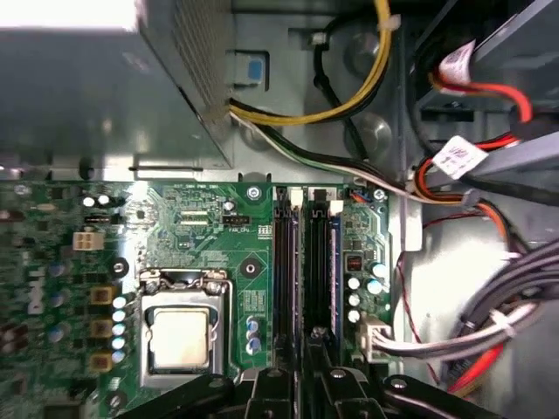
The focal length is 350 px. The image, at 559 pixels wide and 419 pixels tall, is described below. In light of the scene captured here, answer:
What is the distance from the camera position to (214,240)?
0.198 meters

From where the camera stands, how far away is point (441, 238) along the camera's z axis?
0.217m

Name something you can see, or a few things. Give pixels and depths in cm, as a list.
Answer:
- motherboard [200,235]: 19.8 cm

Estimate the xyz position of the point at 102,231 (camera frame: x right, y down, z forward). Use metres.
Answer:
(-0.100, 0.010, 0.197)

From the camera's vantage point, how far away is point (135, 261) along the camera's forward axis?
19.6cm

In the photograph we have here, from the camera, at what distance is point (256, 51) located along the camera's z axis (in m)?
0.214

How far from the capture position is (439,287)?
0.216 metres

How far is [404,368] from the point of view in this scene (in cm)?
21.0

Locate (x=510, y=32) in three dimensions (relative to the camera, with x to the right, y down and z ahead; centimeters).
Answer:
(8.6, -6.7, 12.7)

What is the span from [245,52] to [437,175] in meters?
0.135

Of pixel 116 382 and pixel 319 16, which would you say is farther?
pixel 319 16

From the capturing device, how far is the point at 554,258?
0.139m

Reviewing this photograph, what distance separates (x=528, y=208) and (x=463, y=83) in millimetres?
70

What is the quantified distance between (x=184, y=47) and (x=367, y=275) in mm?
150

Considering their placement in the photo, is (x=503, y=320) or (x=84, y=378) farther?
(x=84, y=378)

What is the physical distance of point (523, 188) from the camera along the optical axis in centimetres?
13.8

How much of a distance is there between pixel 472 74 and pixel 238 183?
0.127 m

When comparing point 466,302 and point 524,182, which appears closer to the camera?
point 524,182
